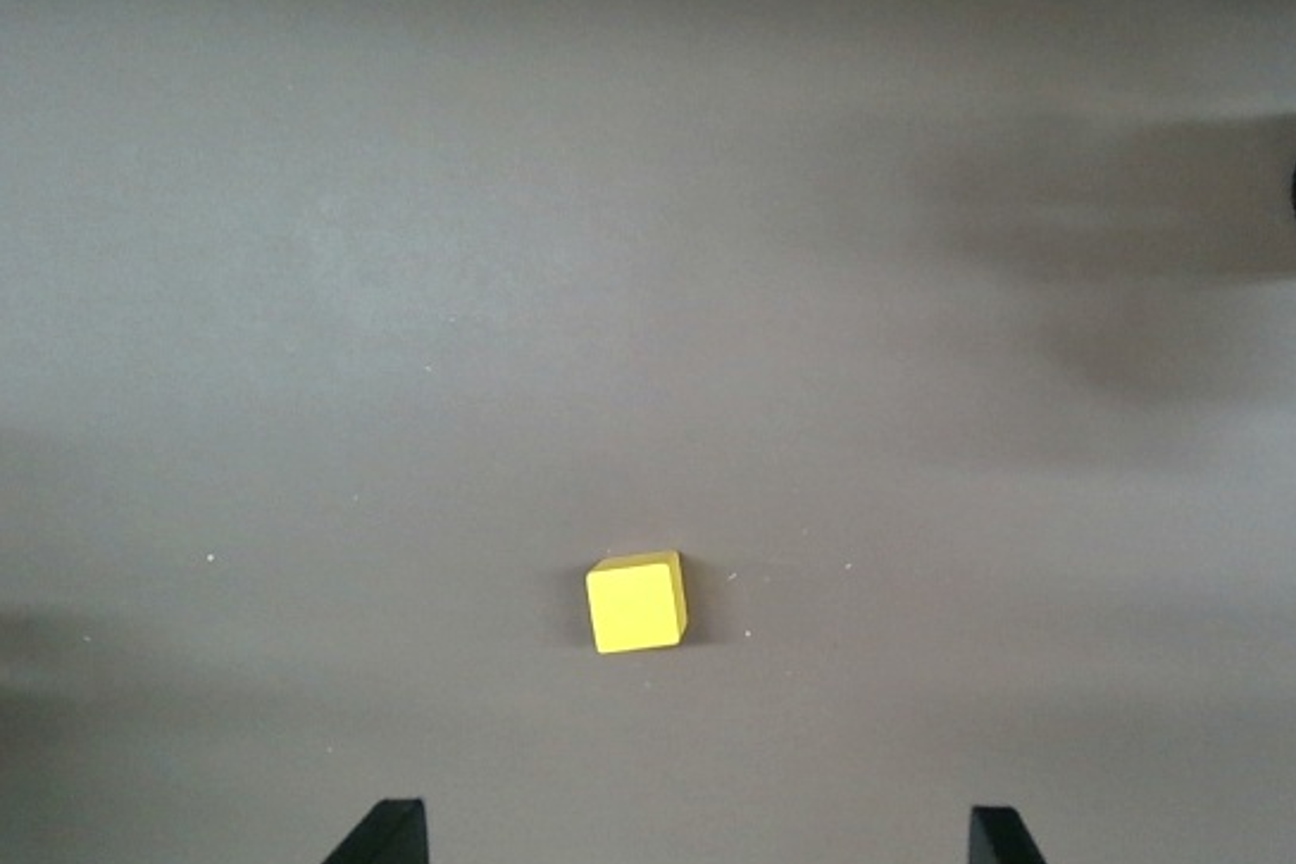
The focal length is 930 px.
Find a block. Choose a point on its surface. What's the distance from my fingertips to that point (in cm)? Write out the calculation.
Where the fingertips would meet: at (707, 829), depth ≈ 16.4 cm
Block: at (634, 605), depth ≈ 53.6 cm
Forward = object depth - fingertip depth = 53.6 - 16.4 = 37.2 cm
Right of the fingertips ≈ -6.7 cm
Down from the fingertips ≈ 0.5 cm
Distance = √(forward² + right² + down²) = √(37.2² + (-6.7)² + 0.5²) = 37.8 cm
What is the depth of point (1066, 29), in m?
0.545
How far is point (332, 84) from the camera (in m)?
0.560
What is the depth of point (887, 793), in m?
0.602
